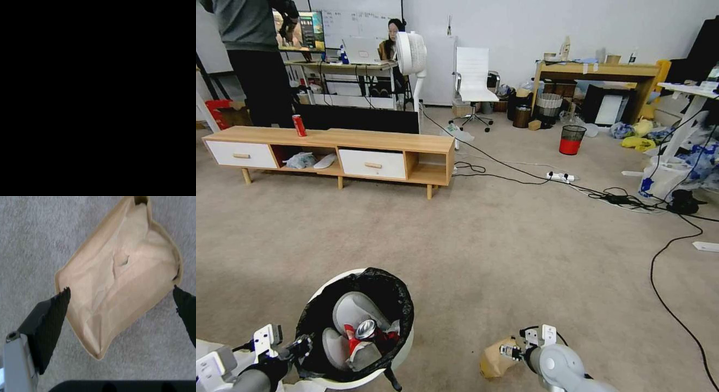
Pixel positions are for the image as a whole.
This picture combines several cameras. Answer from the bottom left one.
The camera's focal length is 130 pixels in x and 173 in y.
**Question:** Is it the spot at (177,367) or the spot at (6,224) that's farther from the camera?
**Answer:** the spot at (6,224)

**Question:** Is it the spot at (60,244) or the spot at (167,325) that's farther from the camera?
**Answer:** the spot at (60,244)

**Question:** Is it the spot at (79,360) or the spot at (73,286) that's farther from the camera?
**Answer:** the spot at (79,360)

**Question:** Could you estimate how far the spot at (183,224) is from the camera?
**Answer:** 169 mm

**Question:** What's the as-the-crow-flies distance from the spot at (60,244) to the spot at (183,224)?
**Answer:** 197 mm

